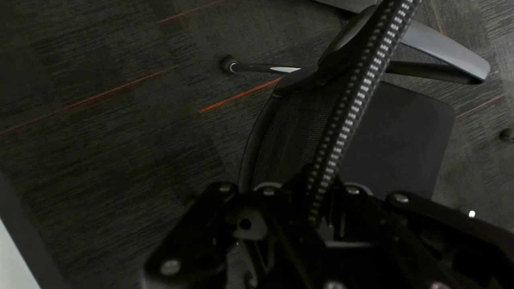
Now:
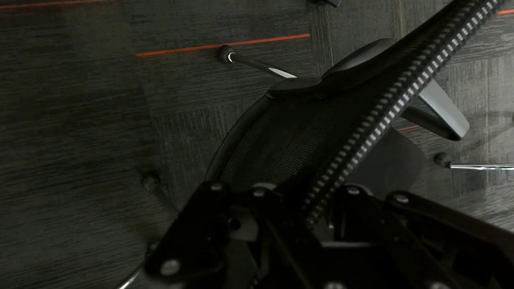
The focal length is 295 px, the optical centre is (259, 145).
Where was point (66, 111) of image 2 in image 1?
[151, 175]
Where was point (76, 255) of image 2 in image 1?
out of view
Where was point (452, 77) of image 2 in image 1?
[499, 51]
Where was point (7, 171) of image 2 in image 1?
[115, 240]
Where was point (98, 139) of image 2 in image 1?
[182, 194]
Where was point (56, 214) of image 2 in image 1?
hidden
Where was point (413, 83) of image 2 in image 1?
moved
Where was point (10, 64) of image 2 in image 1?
[99, 147]
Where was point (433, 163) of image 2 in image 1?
[499, 142]
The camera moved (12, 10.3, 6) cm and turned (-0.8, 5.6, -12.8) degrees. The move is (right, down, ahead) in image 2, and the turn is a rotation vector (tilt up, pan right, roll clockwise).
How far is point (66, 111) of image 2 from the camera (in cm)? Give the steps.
Match in image 1: (151, 175)
Lens distortion: small
Corrected for the turn = (151, 175) rotated by (0.8, -5.6, 12.8) degrees = (114, 143)
Parallax in x = 114 - 66 = 48 px
Pixels from centre = 114 - 259 = -145 px
Depth = (focal length * move right - pixels from centre * move ahead) / parallax = (295 * 12 - (-145) * 6) / 48 = (3540 - (-870)) / 48 = 4410 / 48 = 91.9 cm
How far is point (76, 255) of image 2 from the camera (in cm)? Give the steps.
Match in image 1: out of view, so can't triangulate
Depth by eye: about 99.9 cm
